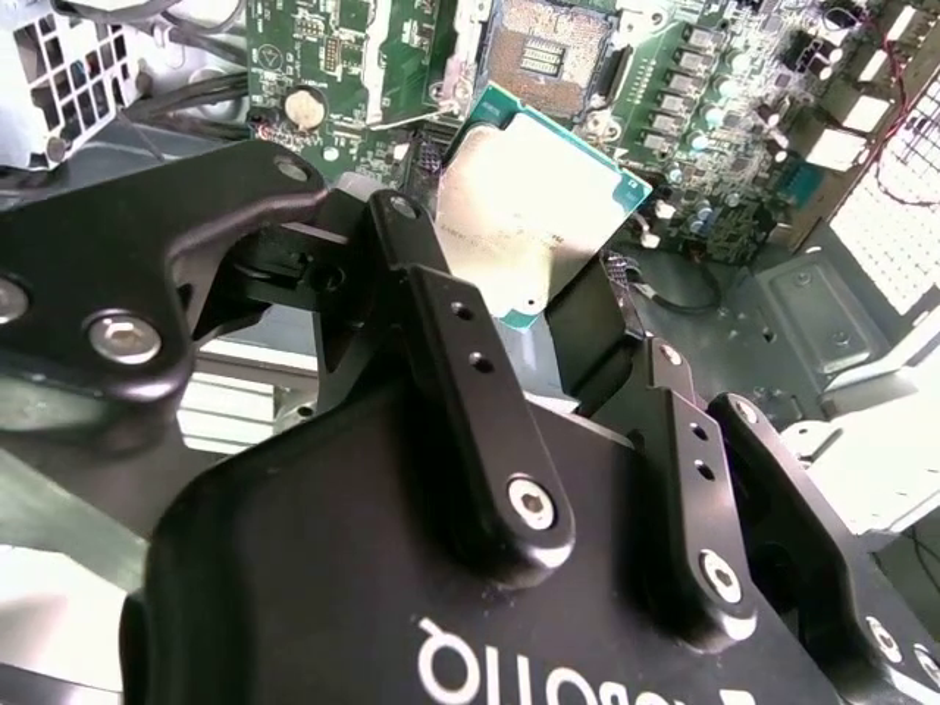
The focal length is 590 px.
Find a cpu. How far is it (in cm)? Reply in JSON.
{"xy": [536, 206], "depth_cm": 14.2}
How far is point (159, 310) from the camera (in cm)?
6.8
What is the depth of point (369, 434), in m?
0.07
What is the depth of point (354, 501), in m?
0.06
